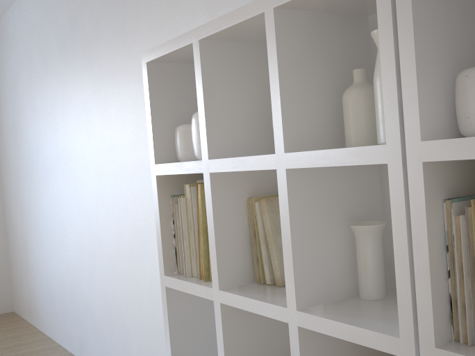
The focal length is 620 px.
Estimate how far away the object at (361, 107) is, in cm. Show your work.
Opposite edges: (355, 69), (361, 146)
True span ~ 20.0 cm
Apparent span = sqrt((361 - 355)**2 + (146 - 69)**2) = 77 px
Depth = focal length * true span / apparent span = 620 * 20.0 / 77 = 161.0 cm
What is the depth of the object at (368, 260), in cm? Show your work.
Opposite edges: (367, 221), (368, 300)
True span ~ 21.3 cm
Apparent span = sqrt((368 - 367)**2 + (300 - 221)**2) = 79 px
Depth = focal length * true span / apparent span = 620 * 21.3 / 79 = 167.2 cm
